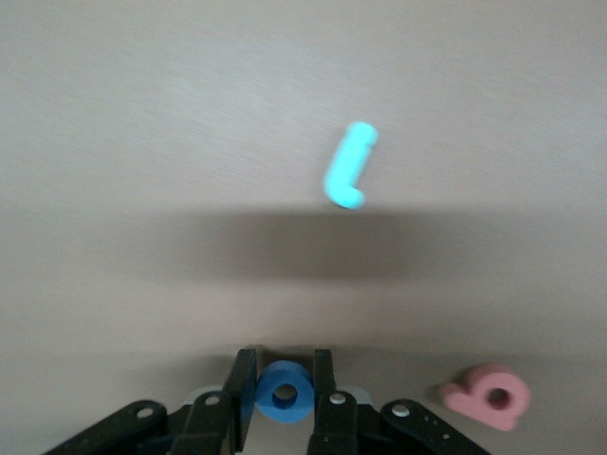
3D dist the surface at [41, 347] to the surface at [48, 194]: 2.7 inches.
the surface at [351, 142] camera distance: 5.6 inches.
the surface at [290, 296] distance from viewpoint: 6.3 inches.
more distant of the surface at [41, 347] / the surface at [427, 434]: The surface at [41, 347].
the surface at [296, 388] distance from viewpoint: 5.8 inches.
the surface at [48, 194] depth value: 6.0 inches.
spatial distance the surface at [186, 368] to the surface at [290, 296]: 2.3 inches.
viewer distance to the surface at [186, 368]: 6.5 inches.
